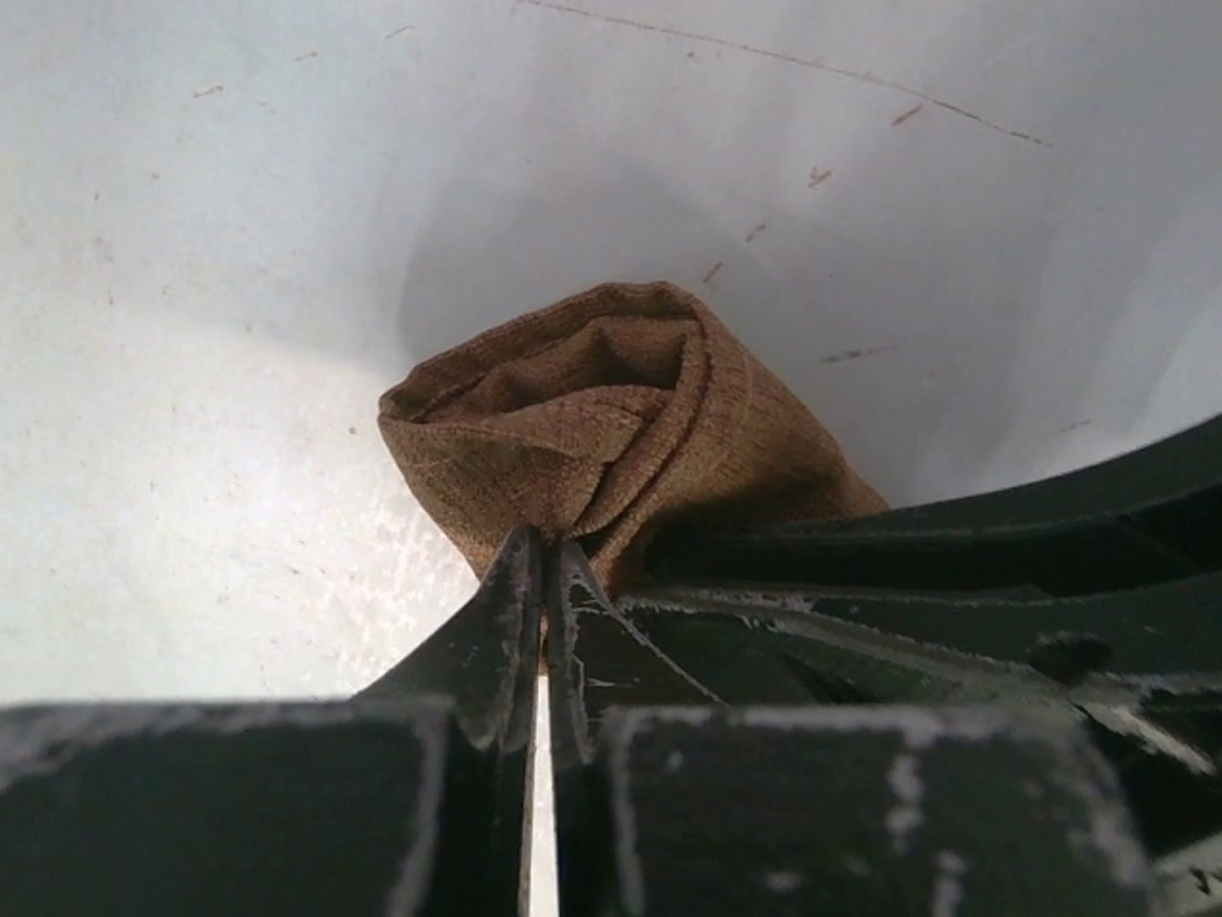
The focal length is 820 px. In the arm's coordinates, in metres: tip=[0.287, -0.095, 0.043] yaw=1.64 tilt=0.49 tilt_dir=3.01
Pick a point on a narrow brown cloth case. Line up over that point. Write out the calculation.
Narrow brown cloth case: pixel (602, 425)
Spot straight below the gripper: (535, 483)
Offset right in the image ≈ 0.010 m
Offset up in the image ≈ 0.024 m
Image right, in the arm's axes = (cos(yaw), sin(yaw)) = (cos(1.64), sin(1.64)) = (-0.069, 0.998)
Image up, in the arm's axes = (-sin(yaw), cos(yaw)) = (-0.998, -0.069)
Move = offset right × image right + offset up × image up = 0.010 × (-0.069, 0.998) + 0.024 × (-0.998, -0.069) = (-0.025, 0.008) m
Goal = tip + move = (0.287, -0.095) + (-0.025, 0.008) = (0.262, -0.087) m
Length of the move = √((-0.025)² + 0.008²) = 0.026 m
Lined up already (within 0.02 m)? 0.026 ≥ 0.02, so no
